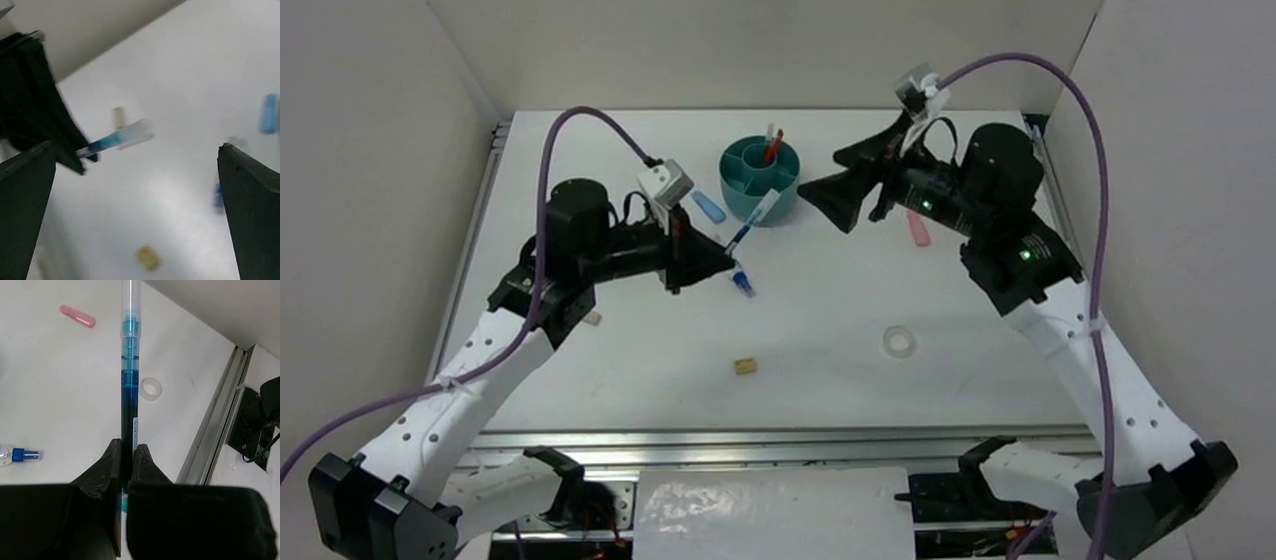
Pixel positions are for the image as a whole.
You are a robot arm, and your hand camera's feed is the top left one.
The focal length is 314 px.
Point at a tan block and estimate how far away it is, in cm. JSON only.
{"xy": [146, 257], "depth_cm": 49.3}
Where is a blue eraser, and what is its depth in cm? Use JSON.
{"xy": [270, 111], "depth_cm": 58.1}
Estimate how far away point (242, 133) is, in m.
0.58
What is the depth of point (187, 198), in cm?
53.9
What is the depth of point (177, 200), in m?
0.54
